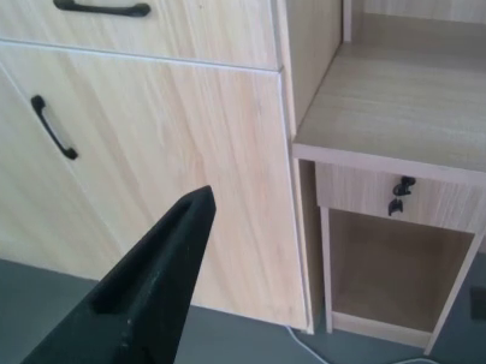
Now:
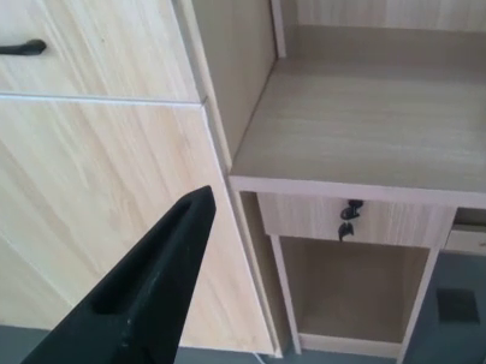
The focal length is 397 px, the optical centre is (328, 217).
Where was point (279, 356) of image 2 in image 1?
[311, 332]
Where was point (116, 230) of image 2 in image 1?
[180, 188]
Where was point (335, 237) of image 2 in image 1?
[383, 213]
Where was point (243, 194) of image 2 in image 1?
[302, 162]
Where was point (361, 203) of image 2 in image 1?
[413, 181]
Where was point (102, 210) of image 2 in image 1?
[172, 168]
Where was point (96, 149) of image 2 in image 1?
[177, 109]
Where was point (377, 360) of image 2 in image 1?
[405, 348]
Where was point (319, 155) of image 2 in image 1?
[377, 132]
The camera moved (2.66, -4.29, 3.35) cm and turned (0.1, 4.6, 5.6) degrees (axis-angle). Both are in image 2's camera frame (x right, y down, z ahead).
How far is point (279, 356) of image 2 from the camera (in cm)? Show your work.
In image 1: (311, 332)
Lens distortion: small
Without the rotation = (311, 332) rotated by (-0.1, -4.6, -5.6) degrees = (290, 336)
Disparity in y = 336 − 356 = -20 px
Pixels from centre = 336 − 217 = 119 px
Depth = (focal length × move down − pixels from centre × move ahead) ÷ disparity = (397 × (-4.29) − 119 × 3.35) ÷ (-20) = (-1703.13 − 398.65) ÷ (-20) = -2101.78 ÷ (-20) = 105.1 cm
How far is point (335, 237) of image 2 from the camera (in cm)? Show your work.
In image 1: (383, 213)
Lens distortion: small
Without the rotation = (383, 213) rotated by (-0.1, -4.6, -5.6) degrees = (350, 210)
Disparity in y = 210 − 237 = -27 px
Pixels from centre = 210 − 217 = -7 px
Depth = (focal length × move down − pixels from centre × move ahead) ÷ disparity = (397 × (-4.29) − (-7) × 3.35) ÷ (-27) = (-1703.13 − (-23.45)) ÷ (-27) = -1679.68 ÷ (-27) = 62.2 cm
